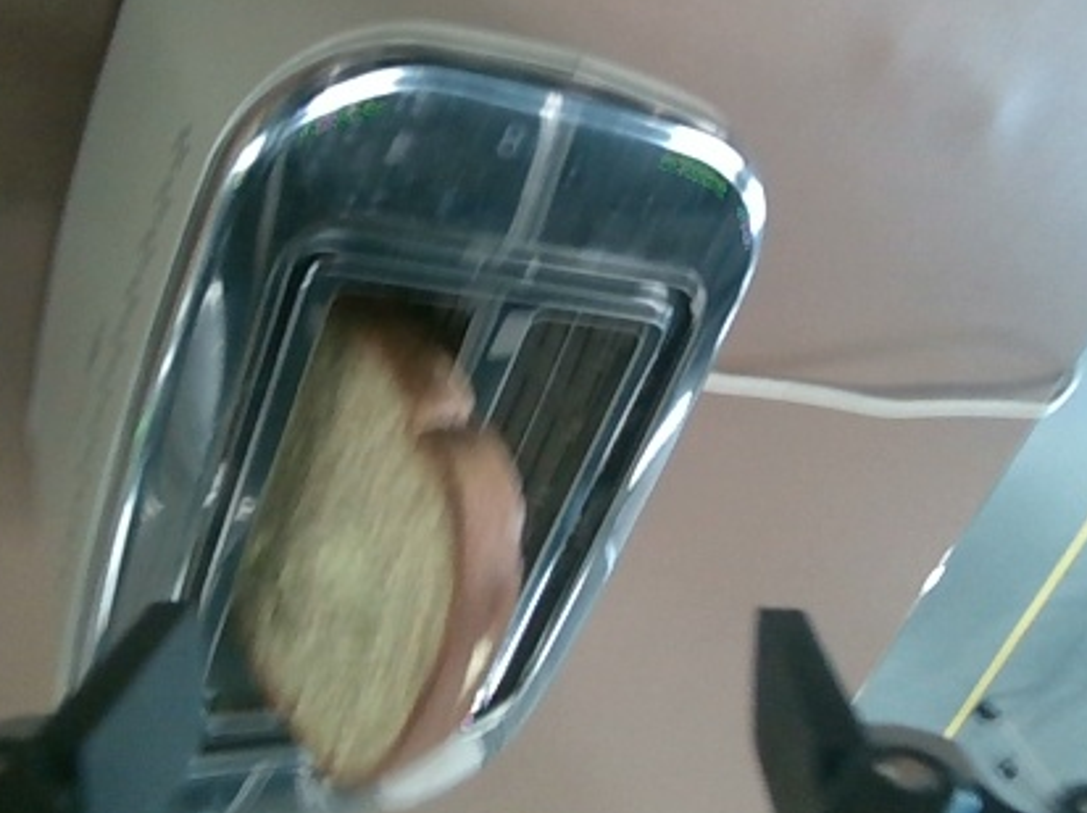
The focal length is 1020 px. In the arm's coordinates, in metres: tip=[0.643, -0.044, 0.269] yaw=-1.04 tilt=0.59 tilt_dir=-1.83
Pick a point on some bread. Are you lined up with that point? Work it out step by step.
Bread: pixel (377, 590)
Where the gripper would land: (333, 344)
Offset right in the image: about -0.003 m
Offset up in the image: about -0.051 m
Image right, in the arm's axes = (cos(yaw), sin(yaw)) = (cos(-1.04), sin(-1.04)) = (0.506, -0.862)
Image up, in the arm's axes = (-sin(yaw), cos(yaw)) = (0.862, 0.506)
Move = offset right * image right + offset up * image up = -0.003 * (0.506, -0.862) + (-0.051) * (0.862, 0.506) = (-0.045, -0.023) m
Goal = tip + move = (0.643, -0.044) + (-0.045, -0.023) = (0.598, -0.067) m
Length of the move = sqrt((-0.045)^2 + (-0.023)^2) = 0.051 m
Lined up (within 0.02 m)? 0.051 >= 0.02, so no
